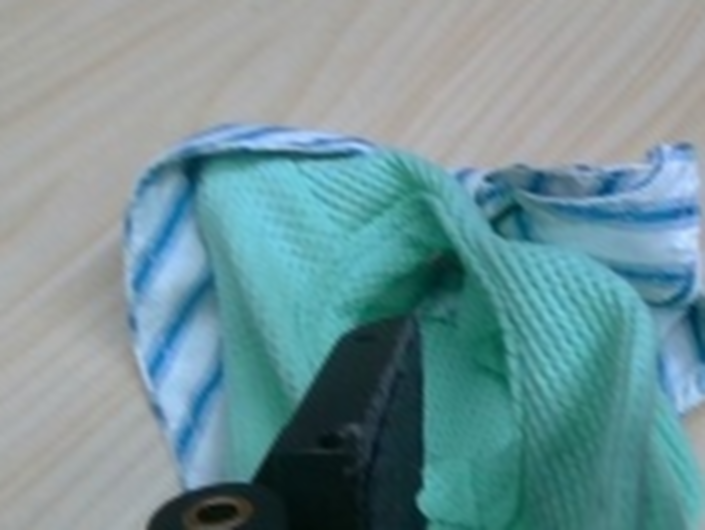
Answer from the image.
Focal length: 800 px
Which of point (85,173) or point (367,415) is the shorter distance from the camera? Point (367,415).
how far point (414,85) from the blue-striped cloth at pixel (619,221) 126 millimetres.
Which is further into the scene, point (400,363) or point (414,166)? Point (414,166).
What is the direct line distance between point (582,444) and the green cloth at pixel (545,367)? 15 millimetres.
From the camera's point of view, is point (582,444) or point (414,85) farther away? Point (414,85).
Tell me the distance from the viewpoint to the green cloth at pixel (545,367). 133 millimetres.
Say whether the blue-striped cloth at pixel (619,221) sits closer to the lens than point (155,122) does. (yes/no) Yes.
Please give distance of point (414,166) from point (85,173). 100 millimetres.
